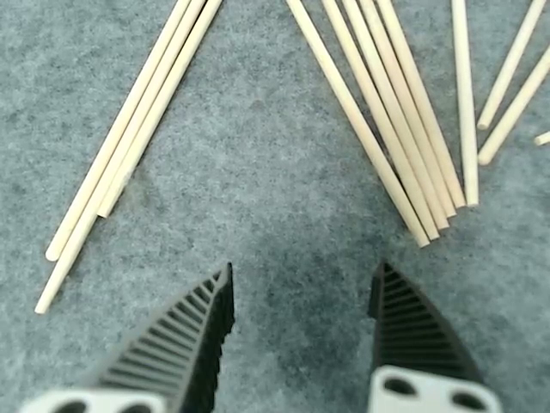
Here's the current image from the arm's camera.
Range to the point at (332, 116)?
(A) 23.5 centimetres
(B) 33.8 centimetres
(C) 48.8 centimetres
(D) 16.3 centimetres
D
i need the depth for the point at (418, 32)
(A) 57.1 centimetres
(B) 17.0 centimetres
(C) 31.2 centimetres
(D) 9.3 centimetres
B
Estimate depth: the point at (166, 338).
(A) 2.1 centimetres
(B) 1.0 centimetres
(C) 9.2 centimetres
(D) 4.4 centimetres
C
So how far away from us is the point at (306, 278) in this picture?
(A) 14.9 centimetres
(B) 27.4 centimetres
A
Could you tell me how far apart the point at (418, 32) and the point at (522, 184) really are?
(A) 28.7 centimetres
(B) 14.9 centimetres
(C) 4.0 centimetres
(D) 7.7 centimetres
D
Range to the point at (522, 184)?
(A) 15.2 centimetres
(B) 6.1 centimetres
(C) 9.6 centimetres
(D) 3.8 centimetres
A
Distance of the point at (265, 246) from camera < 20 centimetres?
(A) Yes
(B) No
A
